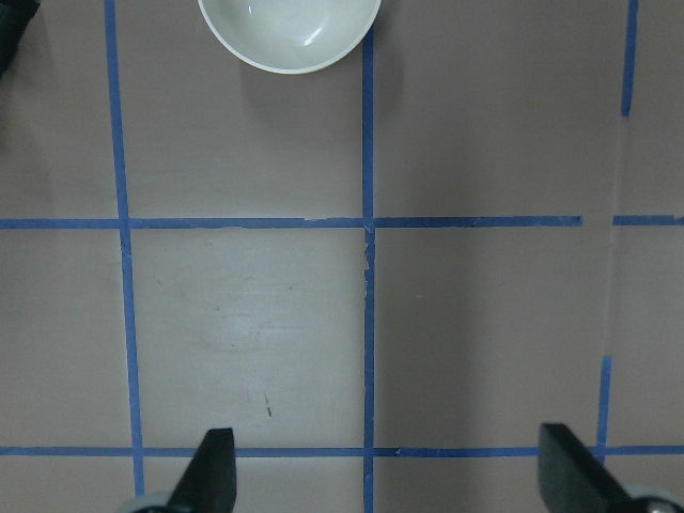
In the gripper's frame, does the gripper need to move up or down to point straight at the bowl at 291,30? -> up
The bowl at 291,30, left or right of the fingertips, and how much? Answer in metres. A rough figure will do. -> 0.06 to the left
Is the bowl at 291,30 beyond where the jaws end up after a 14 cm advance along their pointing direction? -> Yes.
